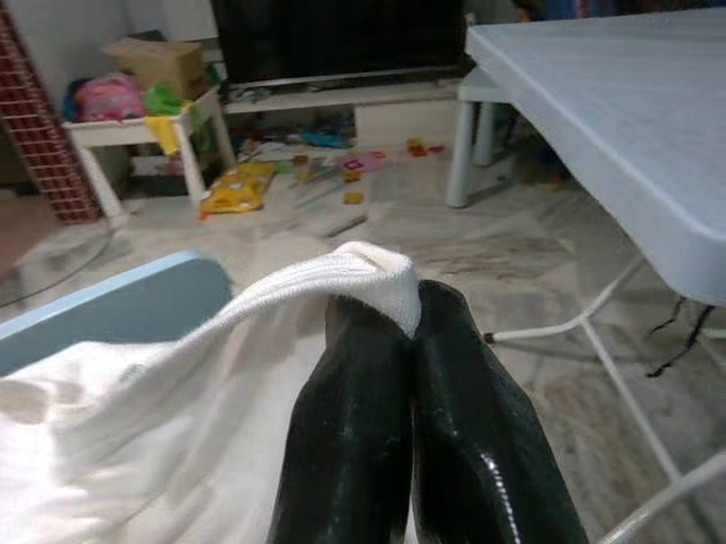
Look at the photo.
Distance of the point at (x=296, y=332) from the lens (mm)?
99 millimetres
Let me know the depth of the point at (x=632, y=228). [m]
0.337 metres
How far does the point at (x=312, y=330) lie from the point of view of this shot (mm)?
97 millimetres
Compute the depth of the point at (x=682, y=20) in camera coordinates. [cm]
84.9 centimetres
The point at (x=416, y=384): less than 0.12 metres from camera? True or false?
True
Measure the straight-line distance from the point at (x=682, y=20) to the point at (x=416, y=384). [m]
1.091 metres
